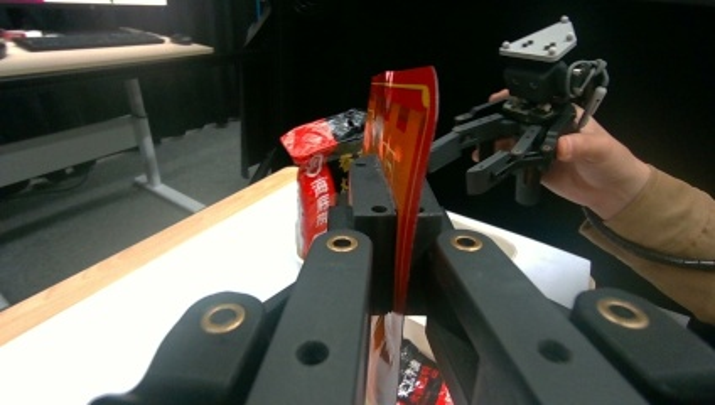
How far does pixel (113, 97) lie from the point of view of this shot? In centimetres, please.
Maybe 196.5cm.
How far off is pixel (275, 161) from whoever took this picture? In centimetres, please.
Somewhere near 167.0cm.
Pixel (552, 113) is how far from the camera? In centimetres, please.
32.4cm or so.
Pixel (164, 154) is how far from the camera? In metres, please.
Approximately 2.240m.
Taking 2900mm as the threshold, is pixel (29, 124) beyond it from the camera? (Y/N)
N.
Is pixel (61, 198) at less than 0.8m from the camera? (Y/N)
N.
